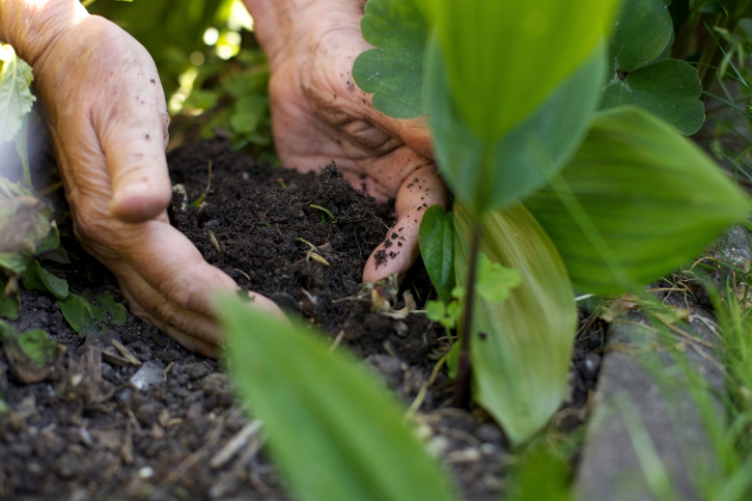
<question>How far away does the wood chip at (234, 445) sit from the point where this was shot?
Options: 7.7 inches | 3.3 inches | 11.8 inches | 5.0 inches</question>
<answer>11.8 inches</answer>
<question>How wide is the broad green leaf at (519, 323), so I know how far to open the claw?
Options: 3.0 inches | 1.9 inches</question>
<answer>1.9 inches</answer>
<question>Need the wood chip at (234, 445)'s length.
Options: 0.7 inches | 3.7 inches | 1.2 inches | 2.1 inches</question>
<answer>1.2 inches</answer>
<question>Tell me the distance from the viewpoint to the broad green leaf at (519, 323).
Options: 7.7 inches | 13.2 inches</question>
<answer>13.2 inches</answer>
<question>Estimate, in the real 3D scene, the distance from the broad green leaf at (519, 323) to the wood chip at (234, 445).
Options: 11.6 inches | 5.8 inches | 1.4 inches | 2.9 inches</question>
<answer>5.8 inches</answer>
